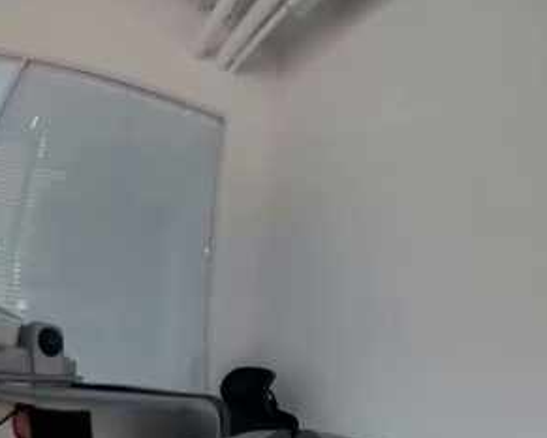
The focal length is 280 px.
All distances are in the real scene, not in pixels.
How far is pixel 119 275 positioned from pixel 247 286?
0.642 meters

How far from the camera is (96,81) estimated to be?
1379 millimetres

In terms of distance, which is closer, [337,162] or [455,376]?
[455,376]

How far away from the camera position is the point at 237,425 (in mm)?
977

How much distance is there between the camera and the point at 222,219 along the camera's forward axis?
5.027 feet

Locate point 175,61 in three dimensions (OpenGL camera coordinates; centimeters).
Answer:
(-58.8, 97.5, -167.6)

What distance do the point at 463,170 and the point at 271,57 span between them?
181.8 centimetres

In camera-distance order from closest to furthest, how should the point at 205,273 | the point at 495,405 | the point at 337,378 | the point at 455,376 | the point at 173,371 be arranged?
the point at 495,405 < the point at 455,376 < the point at 337,378 < the point at 173,371 < the point at 205,273

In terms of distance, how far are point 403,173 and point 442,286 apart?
421 mm

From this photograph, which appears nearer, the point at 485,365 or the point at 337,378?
the point at 485,365

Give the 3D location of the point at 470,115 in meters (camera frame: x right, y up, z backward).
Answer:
(0.599, 0.352, -0.784)

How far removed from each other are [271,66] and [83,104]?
1.311 meters

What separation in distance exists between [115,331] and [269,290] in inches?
30.47

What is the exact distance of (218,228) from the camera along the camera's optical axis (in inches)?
59.21

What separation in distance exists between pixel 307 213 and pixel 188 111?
0.905 m

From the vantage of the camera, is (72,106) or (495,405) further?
(72,106)

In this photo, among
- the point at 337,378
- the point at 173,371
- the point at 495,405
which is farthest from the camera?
the point at 173,371

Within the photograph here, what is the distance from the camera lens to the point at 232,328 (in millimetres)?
1367

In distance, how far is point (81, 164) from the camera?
1.230 metres

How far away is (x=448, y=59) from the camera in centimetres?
89.7

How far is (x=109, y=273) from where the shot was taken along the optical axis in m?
1.154

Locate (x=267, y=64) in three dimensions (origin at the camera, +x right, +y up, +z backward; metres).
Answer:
(-0.050, 1.140, -2.075)

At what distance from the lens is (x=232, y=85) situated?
1842mm
